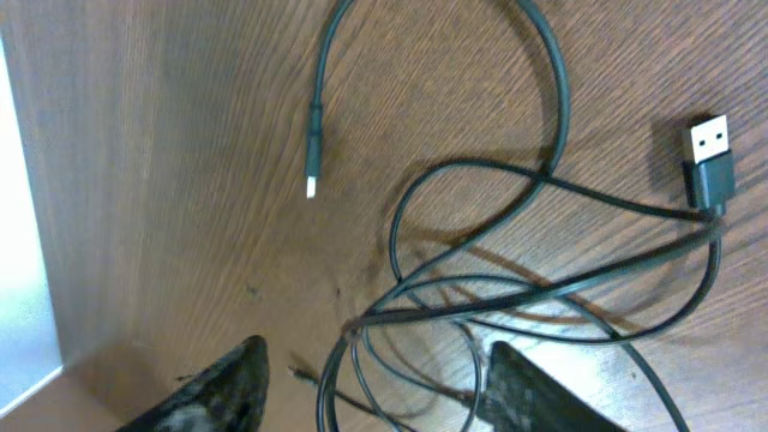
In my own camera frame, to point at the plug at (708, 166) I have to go up.
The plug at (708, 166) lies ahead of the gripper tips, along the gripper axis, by 54mm.
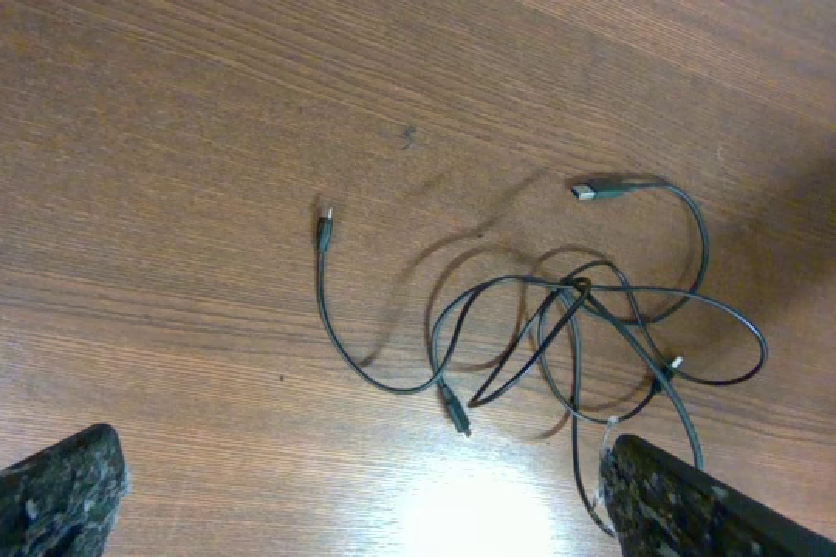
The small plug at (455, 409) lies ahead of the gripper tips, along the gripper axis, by 212mm.
